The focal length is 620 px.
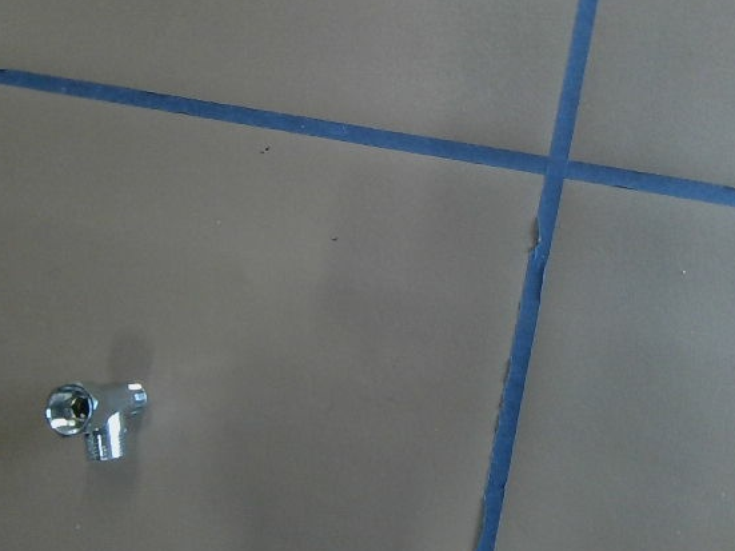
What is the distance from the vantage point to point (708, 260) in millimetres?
321

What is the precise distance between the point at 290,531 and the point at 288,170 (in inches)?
7.81

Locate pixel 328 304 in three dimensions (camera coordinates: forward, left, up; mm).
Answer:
(340, 21, -16)

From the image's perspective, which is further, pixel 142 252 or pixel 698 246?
pixel 142 252

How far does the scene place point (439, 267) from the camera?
0.336 m

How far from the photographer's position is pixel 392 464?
32.6 cm

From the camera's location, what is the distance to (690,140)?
32.9cm

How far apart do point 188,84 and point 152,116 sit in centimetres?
2.8

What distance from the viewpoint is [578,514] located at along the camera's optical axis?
0.313m

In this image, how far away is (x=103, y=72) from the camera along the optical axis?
1.213 feet

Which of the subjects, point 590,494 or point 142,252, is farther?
point 142,252

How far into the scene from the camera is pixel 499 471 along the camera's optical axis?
32.0 cm

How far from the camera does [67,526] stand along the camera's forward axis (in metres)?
0.341

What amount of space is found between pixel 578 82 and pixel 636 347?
0.482 feet

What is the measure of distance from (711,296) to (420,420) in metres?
0.165

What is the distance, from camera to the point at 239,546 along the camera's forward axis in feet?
1.082

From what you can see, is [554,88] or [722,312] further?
[554,88]

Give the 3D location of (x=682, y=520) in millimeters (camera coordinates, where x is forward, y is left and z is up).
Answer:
(308, -160, -125)

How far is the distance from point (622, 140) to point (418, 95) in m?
0.113

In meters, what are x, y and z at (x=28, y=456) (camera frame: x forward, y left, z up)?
(0.348, 0.192, -0.103)

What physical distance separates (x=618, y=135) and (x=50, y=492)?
0.371 metres
